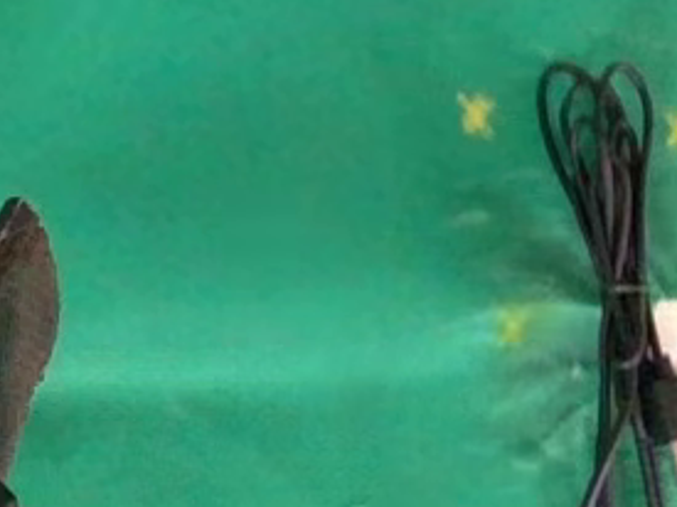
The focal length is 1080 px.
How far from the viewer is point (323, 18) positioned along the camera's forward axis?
345 mm

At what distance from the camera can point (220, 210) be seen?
33.3 cm

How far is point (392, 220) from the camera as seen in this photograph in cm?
33.6

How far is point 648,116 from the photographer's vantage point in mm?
343

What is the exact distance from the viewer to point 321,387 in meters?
0.327

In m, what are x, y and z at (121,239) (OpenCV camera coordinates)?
(-0.067, -0.005, 0.329)

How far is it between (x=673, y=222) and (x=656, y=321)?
32 millimetres

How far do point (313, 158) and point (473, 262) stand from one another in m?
0.059

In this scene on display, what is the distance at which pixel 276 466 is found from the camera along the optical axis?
1.058ft

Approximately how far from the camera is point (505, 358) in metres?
0.332

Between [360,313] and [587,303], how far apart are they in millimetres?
71

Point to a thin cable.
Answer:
(621, 301)

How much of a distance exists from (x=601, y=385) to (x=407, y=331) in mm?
61

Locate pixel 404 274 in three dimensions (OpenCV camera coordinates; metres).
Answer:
(0.020, 0.006, 0.334)

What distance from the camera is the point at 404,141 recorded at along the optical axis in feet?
1.117
